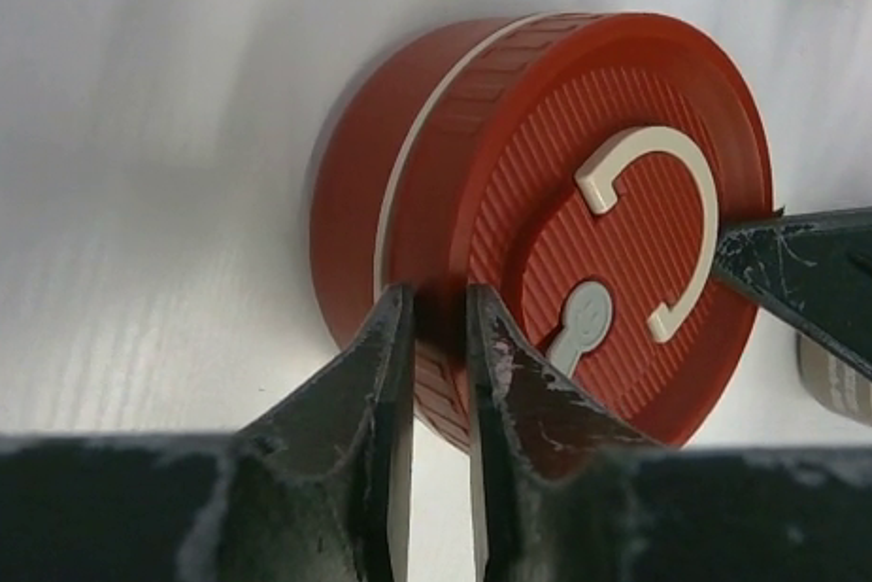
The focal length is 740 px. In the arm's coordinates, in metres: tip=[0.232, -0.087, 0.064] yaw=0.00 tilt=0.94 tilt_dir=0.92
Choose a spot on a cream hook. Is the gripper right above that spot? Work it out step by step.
Cream hook: pixel (708, 222)
Going straight down, the gripper lands at: (351, 263)
Gap right in the image ≈ 0.080 m
Gap up in the image ≈ 0.006 m
Image right, in the arm's axes = (cos(yaw), sin(yaw)) = (cos(0.00), sin(0.00)) = (1.000, 0.000)
Image up, in the arm's axes = (-sin(yaw), cos(yaw)) = (0.000, 1.000)
Move = gap right × image right + gap up × image up = 0.080 × (1.000, 0.000) + 0.006 × (0.000, 1.000) = (0.080, 0.006) m
Goal = tip + move = (0.232, -0.087) + (0.080, 0.006) = (0.312, -0.081) m
Distance to move = √(0.080² + 0.006²) = 0.080 m
Lined up (within 0.02 m)? 0.080 ≥ 0.02, so no
